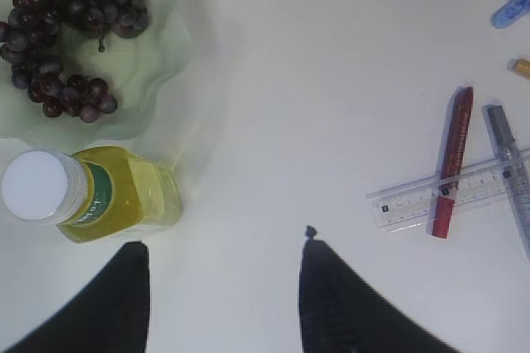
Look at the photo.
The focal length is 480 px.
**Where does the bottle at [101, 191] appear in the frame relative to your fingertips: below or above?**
Above

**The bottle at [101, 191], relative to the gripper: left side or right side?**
Left

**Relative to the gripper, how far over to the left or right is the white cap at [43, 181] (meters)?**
Left by 0.094 m

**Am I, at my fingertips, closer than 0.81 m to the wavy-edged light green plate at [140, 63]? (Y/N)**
Y

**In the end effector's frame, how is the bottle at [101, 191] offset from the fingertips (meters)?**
Left by 0.072 m, down by 0.057 m, forward by 0.163 m

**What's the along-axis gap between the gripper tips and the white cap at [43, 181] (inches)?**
Around 5.2 in

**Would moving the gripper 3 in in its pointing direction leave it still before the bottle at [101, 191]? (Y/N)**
Y

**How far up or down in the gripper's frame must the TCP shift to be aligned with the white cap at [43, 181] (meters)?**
Down by 0.036 m

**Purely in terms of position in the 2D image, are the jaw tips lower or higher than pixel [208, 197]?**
Lower

